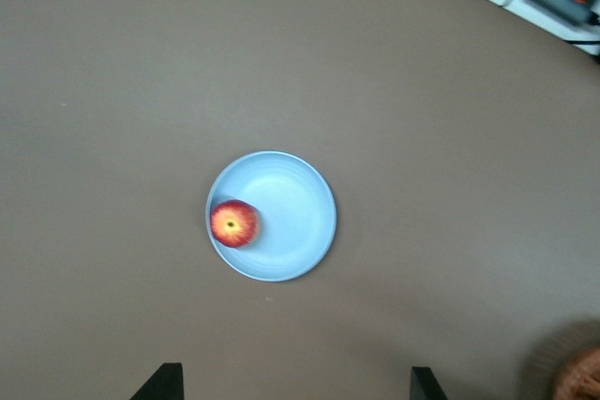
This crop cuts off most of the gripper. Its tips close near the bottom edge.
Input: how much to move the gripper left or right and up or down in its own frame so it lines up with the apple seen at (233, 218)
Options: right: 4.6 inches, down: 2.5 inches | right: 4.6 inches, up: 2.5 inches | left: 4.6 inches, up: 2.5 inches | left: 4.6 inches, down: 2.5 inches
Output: left: 4.6 inches, up: 2.5 inches
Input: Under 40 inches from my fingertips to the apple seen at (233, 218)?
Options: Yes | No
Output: Yes
